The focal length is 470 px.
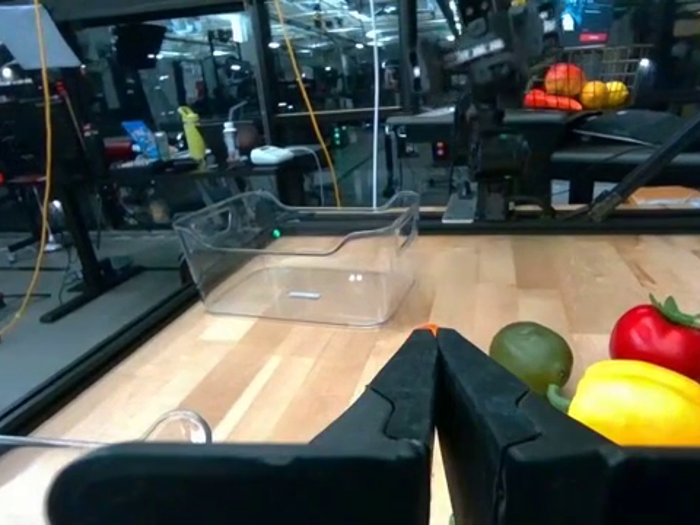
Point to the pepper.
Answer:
(640,404)

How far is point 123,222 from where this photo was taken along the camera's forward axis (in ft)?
11.891

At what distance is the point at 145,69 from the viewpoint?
10.245 ft

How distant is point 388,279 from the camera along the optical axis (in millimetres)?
478

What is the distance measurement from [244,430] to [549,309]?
0.328 m

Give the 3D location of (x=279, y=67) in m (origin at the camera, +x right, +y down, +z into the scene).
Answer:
(-0.416, -1.166, 2.884)

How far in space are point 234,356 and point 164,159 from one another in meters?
2.087

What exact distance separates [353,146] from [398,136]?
6.519 feet

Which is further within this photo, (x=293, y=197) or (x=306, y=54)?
(x=306, y=54)

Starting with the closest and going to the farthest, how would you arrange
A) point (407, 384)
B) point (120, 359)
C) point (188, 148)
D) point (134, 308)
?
point (407, 384) < point (120, 359) < point (188, 148) < point (134, 308)

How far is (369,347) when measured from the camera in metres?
0.457

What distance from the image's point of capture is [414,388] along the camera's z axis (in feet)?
0.237

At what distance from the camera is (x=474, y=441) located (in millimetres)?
70

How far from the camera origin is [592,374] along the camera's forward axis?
0.276 meters

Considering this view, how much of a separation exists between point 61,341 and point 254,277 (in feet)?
8.079

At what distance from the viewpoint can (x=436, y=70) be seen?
0.555 m

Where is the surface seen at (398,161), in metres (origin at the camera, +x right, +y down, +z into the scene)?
(0.128, -0.260, 1.212)

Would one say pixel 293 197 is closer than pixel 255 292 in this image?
No
